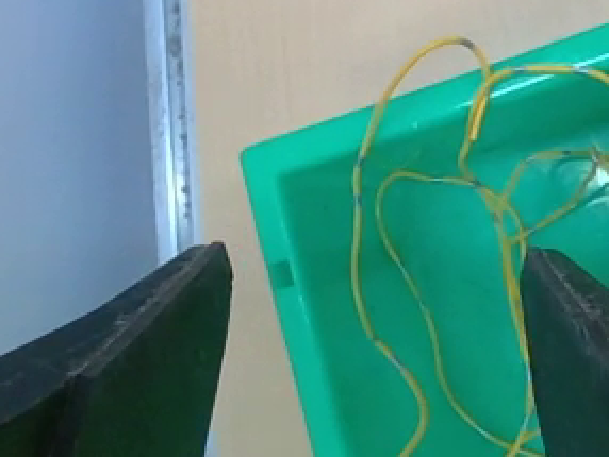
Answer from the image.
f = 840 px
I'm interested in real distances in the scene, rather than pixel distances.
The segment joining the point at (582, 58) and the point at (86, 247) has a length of 215 mm.
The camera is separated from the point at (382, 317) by 250 mm.
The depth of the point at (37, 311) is 312 mm.
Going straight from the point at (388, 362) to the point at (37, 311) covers 137 mm.
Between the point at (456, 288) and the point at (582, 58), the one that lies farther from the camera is the point at (456, 288).
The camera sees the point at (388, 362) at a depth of 245 mm.
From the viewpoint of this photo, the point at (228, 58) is 316 mm away.
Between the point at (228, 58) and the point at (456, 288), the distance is 123 mm.
